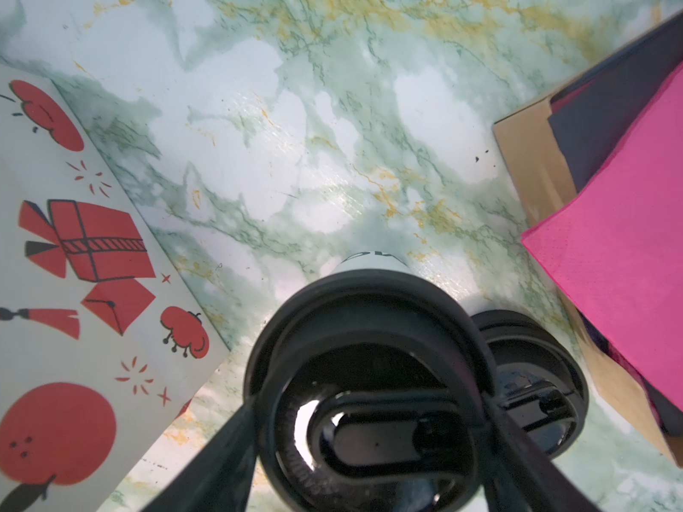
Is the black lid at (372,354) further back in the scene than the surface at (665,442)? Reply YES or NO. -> NO
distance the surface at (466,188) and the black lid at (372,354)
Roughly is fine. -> approx. 14 centimeters
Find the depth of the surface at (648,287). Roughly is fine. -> approx. 13 centimeters
